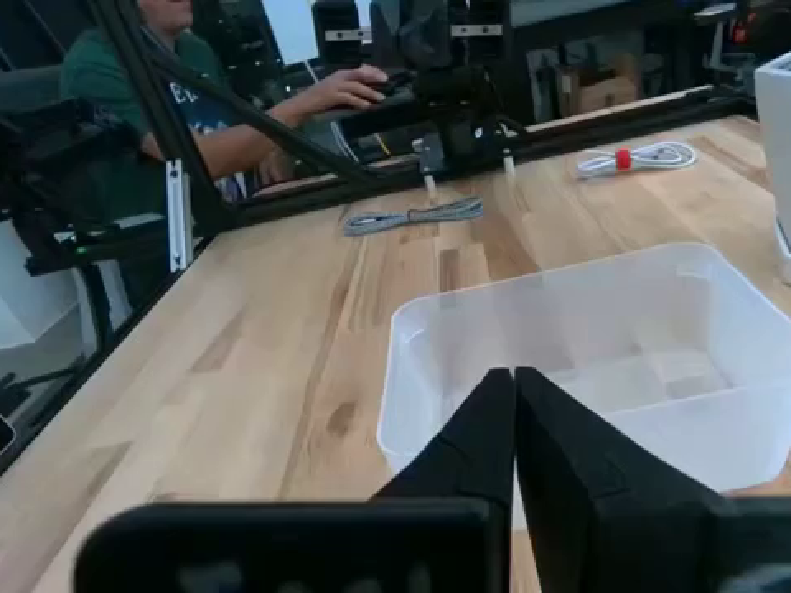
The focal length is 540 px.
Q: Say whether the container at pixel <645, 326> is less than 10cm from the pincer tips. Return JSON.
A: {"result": false}
